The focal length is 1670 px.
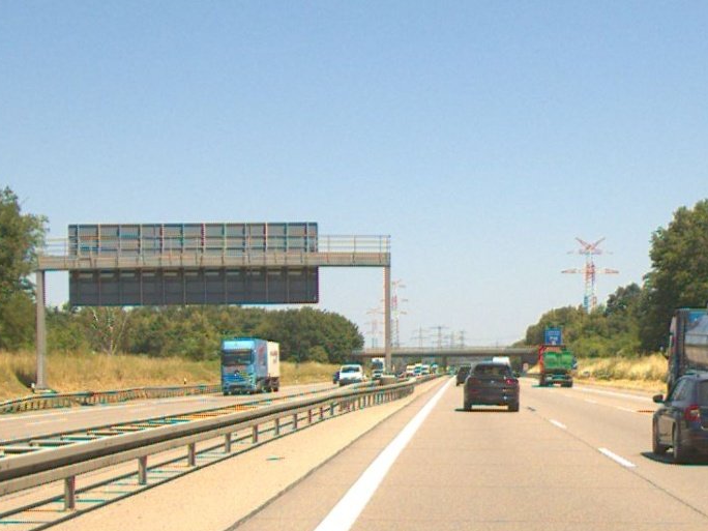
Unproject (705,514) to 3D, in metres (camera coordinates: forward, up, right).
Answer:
(17.67, -2.56, 3.78)

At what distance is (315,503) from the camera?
62.1ft

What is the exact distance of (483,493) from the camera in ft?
67.3

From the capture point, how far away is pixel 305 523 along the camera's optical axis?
54.4 ft

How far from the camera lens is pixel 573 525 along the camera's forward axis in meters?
16.4

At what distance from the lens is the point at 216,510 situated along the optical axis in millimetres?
17999

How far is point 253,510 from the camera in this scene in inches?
709

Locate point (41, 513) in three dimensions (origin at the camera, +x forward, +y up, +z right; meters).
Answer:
(17.69, -2.48, -3.24)

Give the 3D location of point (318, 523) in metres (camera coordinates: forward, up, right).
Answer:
(16.60, -2.44, -0.36)

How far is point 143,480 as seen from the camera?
71.5ft

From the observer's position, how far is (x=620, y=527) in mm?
16134

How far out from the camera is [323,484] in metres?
21.9
